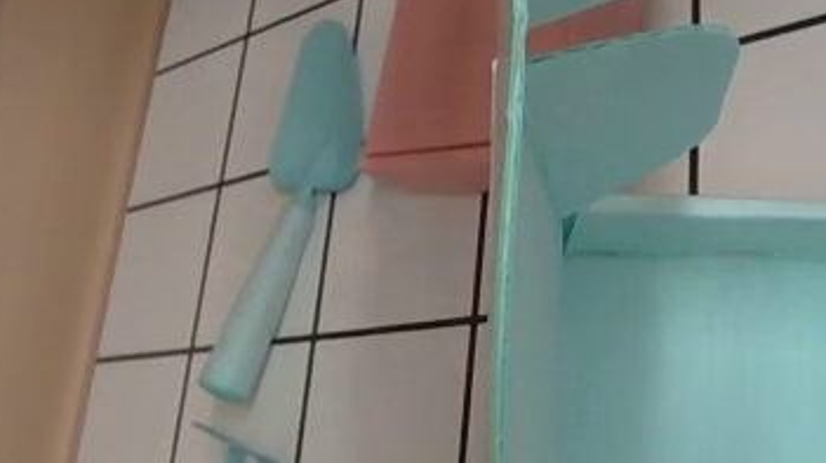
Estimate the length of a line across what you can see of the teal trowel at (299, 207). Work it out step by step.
Actual size ≈ 18.8 cm
Opposite edges: (240, 401), (350, 41)
Size in the image = √((350 − 240)² + (401 − 41)²) = 376 px
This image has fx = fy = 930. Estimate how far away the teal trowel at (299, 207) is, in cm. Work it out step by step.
Distance from the camera = focal length × actual size / size in the image = 930 × 18.8 / 376 = 46.5 cm
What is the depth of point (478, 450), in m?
0.38
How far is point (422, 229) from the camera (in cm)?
43.2
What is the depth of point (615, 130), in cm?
17.9
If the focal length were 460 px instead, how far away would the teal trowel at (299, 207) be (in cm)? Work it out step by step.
Distance from the camera = focal length × actual size / size in the image = 460 × 18.8 / 376 = 23.0 cm
